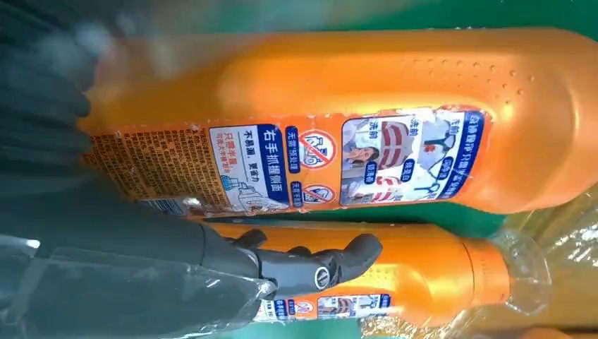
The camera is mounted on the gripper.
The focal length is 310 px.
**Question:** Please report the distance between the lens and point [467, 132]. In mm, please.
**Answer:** 113

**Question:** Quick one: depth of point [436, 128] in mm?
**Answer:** 112

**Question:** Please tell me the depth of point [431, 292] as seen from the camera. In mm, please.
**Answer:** 213

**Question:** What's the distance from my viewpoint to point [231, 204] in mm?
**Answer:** 133

